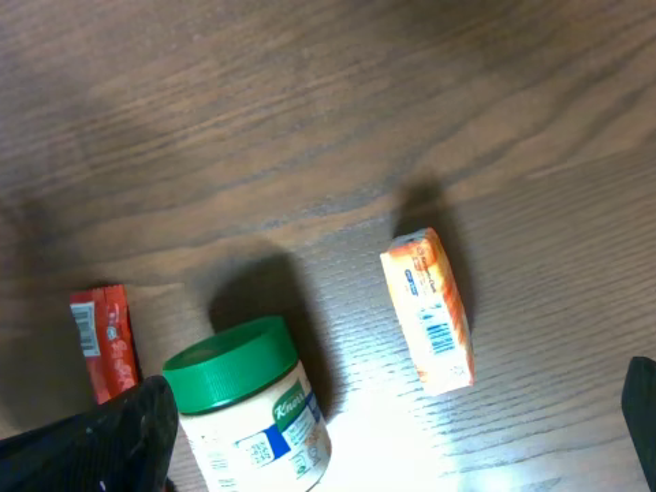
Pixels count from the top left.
<question>If y coordinates were measured upward from the bottom edge of the photo, which of the red packet at [99, 305] or the jar would have the smaller y?</question>
<answer>the jar</answer>
<question>Looking from the camera, on which side of the red packet at [99, 305] would you find the jar, left or right?</question>
<answer>right</answer>
<question>Were the jar moved across to the gripper's other side, would it appear left of the gripper in the image?</question>
<answer>no</answer>
